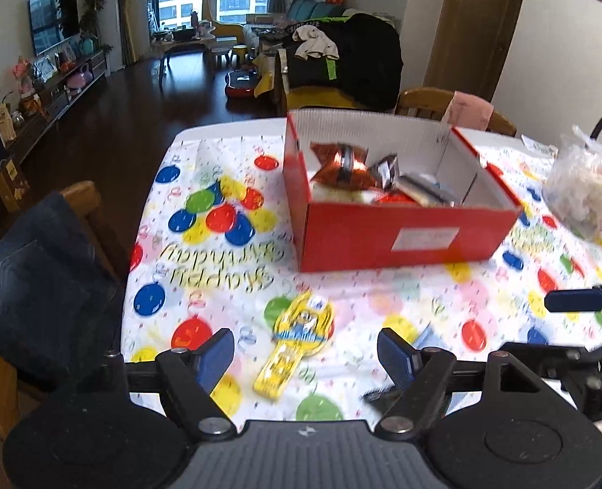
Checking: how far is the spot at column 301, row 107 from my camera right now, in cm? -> Its depth is about 199.7 cm.
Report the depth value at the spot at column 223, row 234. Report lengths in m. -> It's about 0.388 m away.
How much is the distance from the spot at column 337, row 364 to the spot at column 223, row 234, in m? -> About 0.212 m, straight-line.
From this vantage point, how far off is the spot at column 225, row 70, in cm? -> That's 308.4 cm.
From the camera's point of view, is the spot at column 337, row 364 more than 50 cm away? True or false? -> false
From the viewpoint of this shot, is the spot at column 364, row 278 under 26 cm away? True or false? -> false
